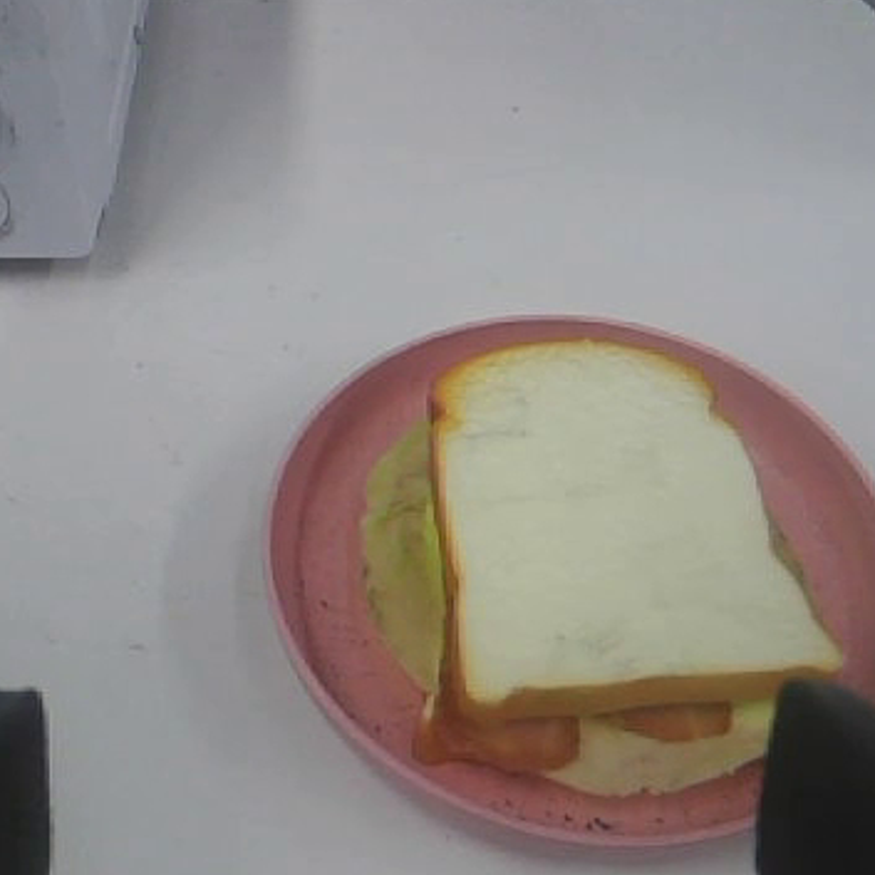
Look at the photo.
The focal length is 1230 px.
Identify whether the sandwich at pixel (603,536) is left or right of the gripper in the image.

I'd say right.

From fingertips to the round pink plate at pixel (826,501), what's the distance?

I'd put it at 352 millimeters.

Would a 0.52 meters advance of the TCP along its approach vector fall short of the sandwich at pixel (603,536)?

no

